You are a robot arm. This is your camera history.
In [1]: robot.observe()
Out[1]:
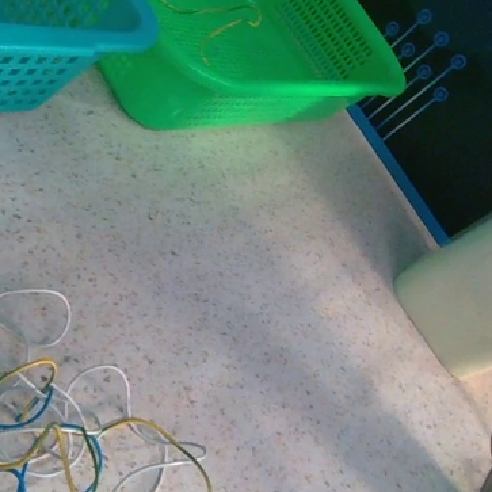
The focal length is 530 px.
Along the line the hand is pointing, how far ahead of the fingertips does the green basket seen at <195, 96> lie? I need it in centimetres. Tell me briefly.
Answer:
31.7 cm ahead.
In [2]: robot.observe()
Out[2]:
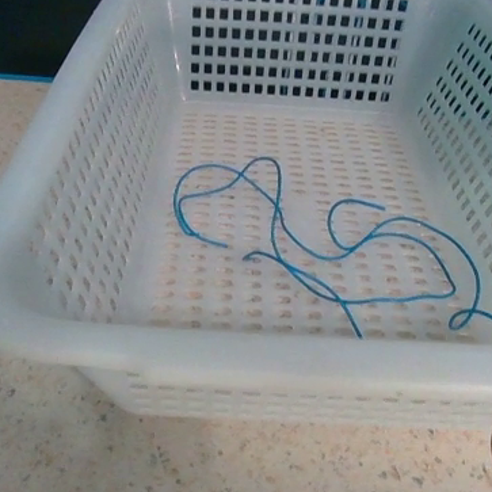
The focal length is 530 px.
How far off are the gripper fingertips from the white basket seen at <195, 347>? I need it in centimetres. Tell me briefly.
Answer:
About 5.0 cm straight-line.
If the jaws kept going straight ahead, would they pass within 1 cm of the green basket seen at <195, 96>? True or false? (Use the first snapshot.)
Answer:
false
